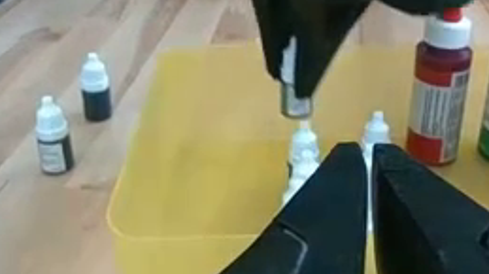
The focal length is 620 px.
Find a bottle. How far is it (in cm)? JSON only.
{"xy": [442, 50], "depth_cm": 36.7}
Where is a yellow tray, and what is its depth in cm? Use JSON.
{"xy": [195, 201], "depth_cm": 36.0}
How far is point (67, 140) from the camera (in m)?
0.375
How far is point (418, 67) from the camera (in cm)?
38.0
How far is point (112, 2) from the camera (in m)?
0.653
